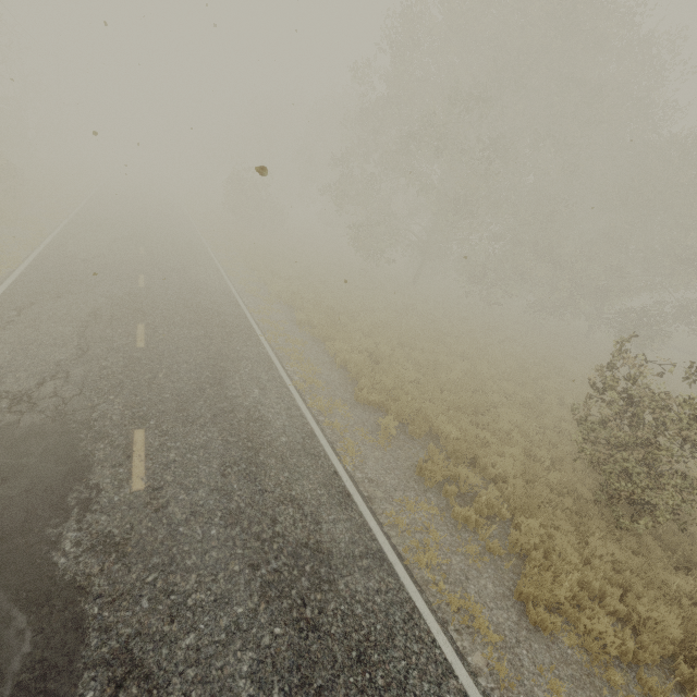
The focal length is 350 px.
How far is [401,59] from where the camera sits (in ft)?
60.8

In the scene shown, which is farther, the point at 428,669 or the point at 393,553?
the point at 393,553

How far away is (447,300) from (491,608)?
22.8 metres

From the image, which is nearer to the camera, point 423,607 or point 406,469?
point 423,607

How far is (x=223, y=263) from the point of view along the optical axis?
19938 mm

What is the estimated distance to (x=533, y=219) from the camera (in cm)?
2306

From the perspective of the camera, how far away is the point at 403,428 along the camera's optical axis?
31.4 ft

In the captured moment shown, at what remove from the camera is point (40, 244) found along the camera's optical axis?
49.1ft

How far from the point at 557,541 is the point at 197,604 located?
20.4ft

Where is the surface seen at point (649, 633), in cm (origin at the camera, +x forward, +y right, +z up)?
(557, 482, -456)

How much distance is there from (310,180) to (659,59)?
30022 mm

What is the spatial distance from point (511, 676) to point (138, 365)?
30.4ft

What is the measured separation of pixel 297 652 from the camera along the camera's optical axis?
165 inches

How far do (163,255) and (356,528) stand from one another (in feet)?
55.7

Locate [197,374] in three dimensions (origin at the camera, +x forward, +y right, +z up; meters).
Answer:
(8.92, -3.86, -0.66)

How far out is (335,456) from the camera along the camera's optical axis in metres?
7.63

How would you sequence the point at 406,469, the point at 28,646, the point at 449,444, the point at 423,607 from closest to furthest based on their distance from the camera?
the point at 28,646, the point at 423,607, the point at 406,469, the point at 449,444

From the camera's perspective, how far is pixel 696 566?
768 cm

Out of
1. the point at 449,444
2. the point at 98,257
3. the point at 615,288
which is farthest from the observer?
the point at 615,288

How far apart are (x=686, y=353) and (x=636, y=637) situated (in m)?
34.4

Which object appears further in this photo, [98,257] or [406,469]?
[98,257]

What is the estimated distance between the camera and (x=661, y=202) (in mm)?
19219

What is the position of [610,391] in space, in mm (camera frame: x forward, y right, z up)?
(8000, 6012, -988)
